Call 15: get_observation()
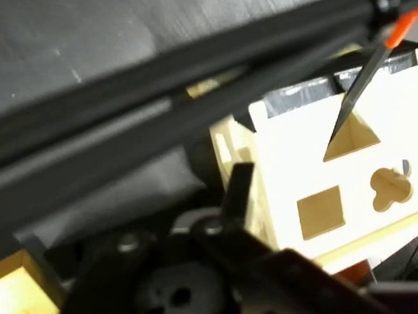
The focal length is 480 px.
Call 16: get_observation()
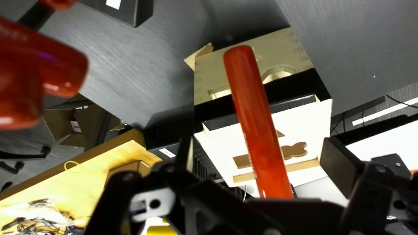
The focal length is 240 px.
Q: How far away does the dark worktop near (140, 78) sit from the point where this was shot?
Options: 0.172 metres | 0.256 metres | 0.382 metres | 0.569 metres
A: 0.382 metres
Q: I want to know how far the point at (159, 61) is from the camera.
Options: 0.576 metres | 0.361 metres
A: 0.361 metres
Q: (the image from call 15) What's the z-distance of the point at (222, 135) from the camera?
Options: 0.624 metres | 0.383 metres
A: 0.383 metres
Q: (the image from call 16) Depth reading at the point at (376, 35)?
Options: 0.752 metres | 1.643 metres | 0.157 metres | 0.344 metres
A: 0.344 metres
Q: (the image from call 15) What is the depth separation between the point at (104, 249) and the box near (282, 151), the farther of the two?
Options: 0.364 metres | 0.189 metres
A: 0.189 metres
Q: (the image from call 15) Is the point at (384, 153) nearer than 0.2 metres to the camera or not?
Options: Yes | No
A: No
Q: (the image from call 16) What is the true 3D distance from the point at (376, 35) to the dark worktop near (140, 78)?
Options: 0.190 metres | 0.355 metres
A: 0.355 metres
